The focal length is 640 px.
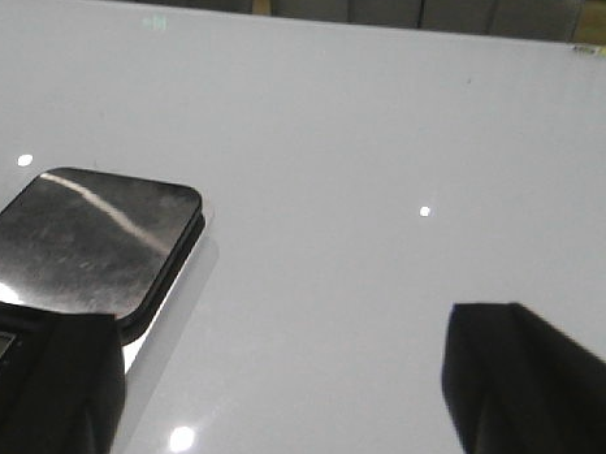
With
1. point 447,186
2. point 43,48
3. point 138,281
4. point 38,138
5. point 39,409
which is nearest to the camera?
point 39,409

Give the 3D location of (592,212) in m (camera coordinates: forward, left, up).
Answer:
(0.537, -0.234, 0.012)

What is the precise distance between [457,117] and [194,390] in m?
0.404

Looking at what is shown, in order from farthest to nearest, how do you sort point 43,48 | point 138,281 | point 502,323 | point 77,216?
point 43,48 → point 77,216 → point 138,281 → point 502,323

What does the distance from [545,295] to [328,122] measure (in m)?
0.275

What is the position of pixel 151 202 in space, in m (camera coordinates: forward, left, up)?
(0.465, 0.111, 0.018)

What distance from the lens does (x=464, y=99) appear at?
0.684 m

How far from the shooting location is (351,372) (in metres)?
0.402

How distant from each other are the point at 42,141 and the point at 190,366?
317 mm

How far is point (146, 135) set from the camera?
24.09 inches

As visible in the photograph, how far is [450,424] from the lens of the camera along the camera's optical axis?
377mm

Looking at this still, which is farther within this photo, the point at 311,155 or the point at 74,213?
the point at 311,155

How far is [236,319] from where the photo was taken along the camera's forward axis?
0.431 meters

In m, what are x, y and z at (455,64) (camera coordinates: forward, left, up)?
(0.751, -0.179, 0.190)

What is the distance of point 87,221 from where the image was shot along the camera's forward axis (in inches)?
17.55

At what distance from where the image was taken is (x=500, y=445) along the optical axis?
8.9 centimetres

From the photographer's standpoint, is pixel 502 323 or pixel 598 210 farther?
pixel 598 210

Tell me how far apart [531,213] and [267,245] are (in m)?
0.218

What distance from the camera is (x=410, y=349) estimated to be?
418 mm

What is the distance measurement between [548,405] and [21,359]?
0.241 ft

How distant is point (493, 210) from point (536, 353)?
0.455 metres

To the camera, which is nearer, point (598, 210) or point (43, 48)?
point (598, 210)

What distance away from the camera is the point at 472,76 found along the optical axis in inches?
28.65
